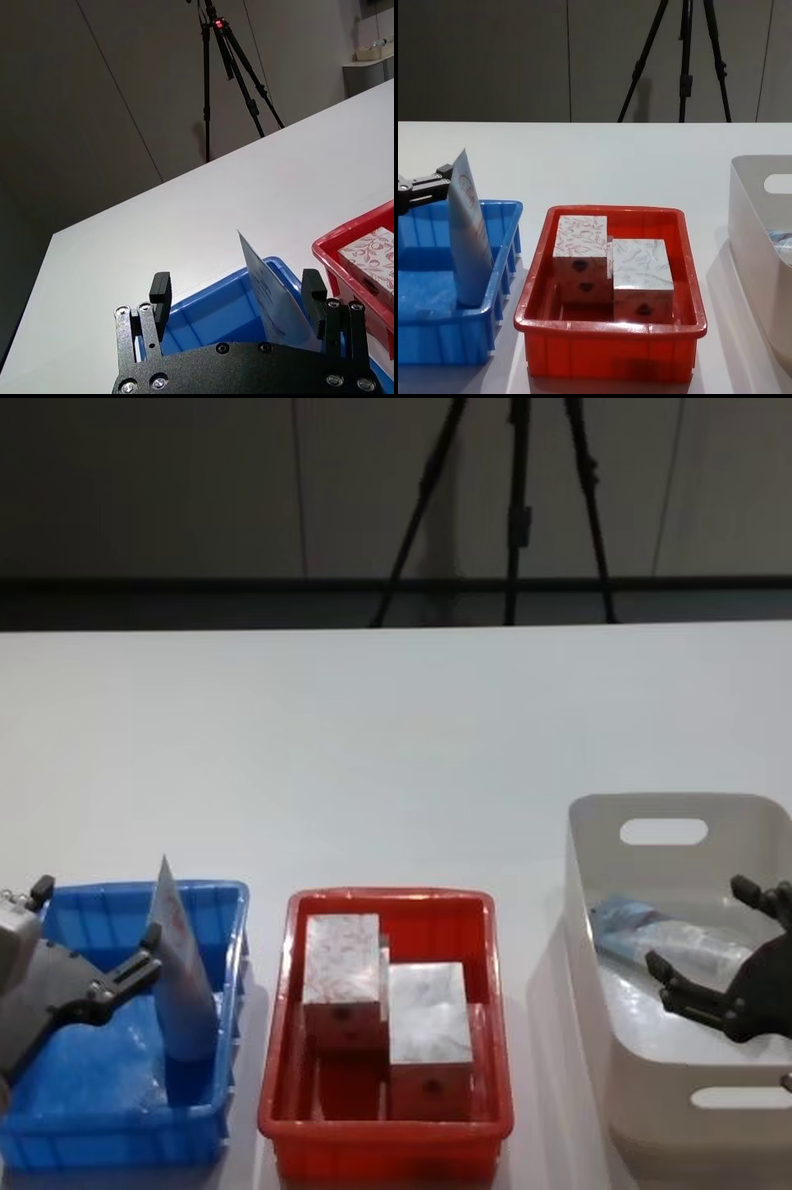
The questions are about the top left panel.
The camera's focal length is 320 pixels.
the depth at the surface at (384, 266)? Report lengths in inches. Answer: 12 inches
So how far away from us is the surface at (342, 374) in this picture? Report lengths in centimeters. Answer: 11 centimeters
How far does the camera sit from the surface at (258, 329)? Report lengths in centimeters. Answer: 39 centimeters
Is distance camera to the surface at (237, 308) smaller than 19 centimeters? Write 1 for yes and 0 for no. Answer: 0
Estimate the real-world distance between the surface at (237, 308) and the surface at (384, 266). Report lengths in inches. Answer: 7 inches
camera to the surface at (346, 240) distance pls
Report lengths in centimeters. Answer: 38 centimeters
